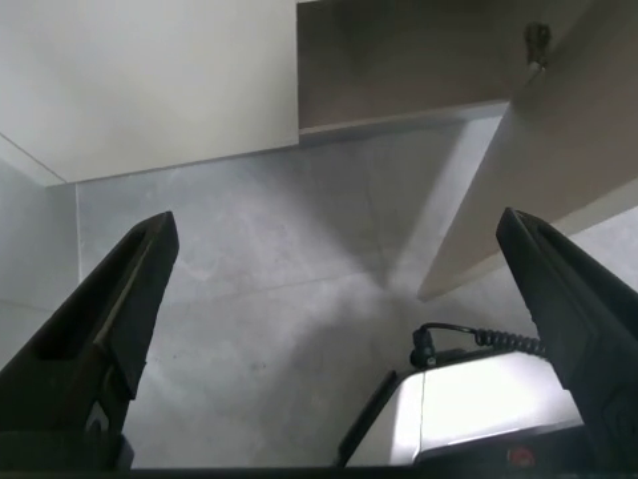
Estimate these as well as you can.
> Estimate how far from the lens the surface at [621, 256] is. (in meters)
0.883
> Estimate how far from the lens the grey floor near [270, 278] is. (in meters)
0.828
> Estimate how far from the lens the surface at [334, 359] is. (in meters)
0.793
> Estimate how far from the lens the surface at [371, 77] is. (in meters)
0.817
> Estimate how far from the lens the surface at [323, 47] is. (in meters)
0.822
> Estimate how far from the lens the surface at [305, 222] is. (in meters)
0.858
